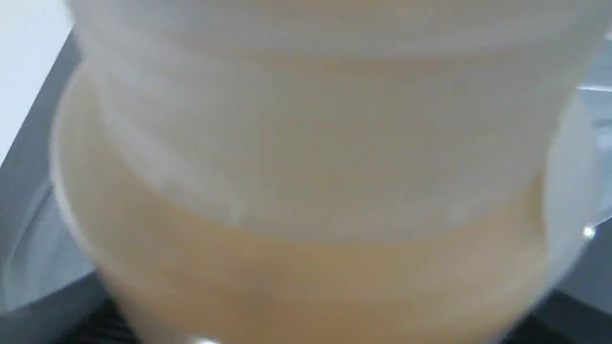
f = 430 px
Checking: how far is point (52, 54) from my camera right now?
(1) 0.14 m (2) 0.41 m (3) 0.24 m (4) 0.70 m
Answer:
(2) 0.41 m
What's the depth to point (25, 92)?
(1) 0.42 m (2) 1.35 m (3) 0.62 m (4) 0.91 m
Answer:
(1) 0.42 m
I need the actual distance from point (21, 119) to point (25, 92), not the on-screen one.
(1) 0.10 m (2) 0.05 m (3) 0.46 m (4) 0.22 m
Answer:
(2) 0.05 m
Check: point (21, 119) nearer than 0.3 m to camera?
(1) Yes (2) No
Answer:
(2) No
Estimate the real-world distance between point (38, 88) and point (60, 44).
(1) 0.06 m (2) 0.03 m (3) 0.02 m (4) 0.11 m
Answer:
(1) 0.06 m
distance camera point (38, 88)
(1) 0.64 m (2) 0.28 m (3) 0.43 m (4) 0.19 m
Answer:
(3) 0.43 m
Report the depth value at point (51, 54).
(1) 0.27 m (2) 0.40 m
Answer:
(2) 0.40 m
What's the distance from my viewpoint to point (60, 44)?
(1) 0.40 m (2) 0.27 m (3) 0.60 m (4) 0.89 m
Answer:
(1) 0.40 m
